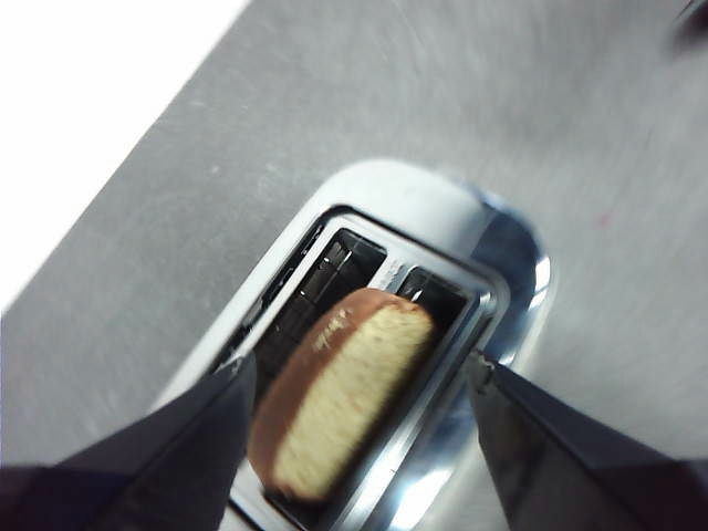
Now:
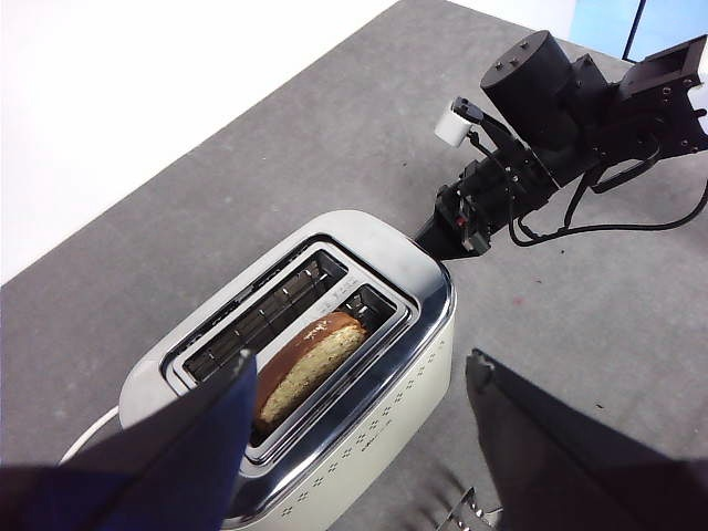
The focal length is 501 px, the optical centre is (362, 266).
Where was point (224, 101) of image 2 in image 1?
[179, 46]
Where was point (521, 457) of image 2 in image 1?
on the gripper
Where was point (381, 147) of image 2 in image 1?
[382, 57]
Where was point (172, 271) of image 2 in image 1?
[171, 271]
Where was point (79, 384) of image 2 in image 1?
[102, 426]
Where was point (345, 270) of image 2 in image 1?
[382, 251]
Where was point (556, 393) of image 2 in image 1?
[681, 331]
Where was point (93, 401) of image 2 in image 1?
hidden
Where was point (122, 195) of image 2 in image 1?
[94, 190]
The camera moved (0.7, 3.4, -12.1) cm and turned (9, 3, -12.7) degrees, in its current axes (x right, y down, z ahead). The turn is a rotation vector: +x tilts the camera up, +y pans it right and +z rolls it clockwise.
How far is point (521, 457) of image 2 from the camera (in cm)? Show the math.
Match in image 1: it moves with the camera, so can't triangulate
Depth by eye ≈ 9.9 cm
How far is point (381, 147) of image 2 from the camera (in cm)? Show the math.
Match in image 1: (382, 57)
Lens distortion: small
With the camera's turn undone = (382, 57) rotated by (-9, -3, 12.7) degrees = (390, 150)
Disparity in x = 390 - 381 = 9 px, too small to triangulate
Depth by eye ≈ 73.6 cm
